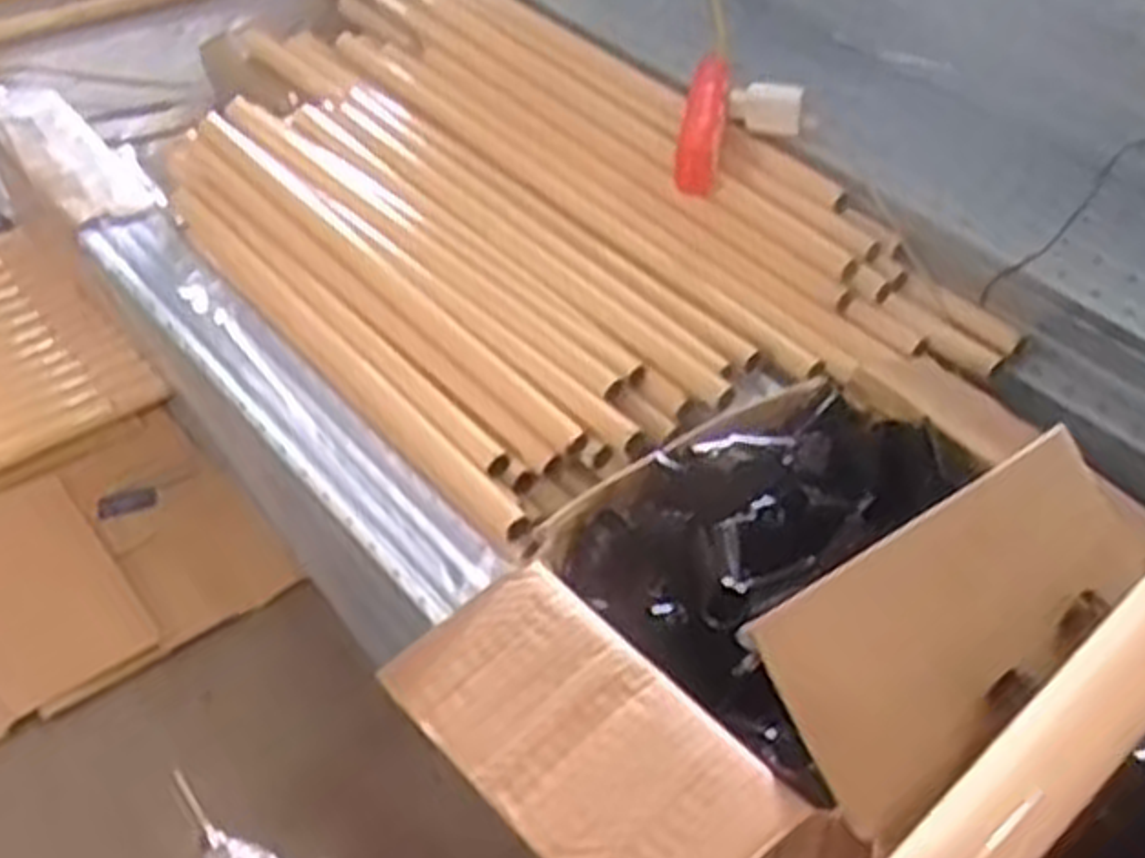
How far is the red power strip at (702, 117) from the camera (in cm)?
139.1
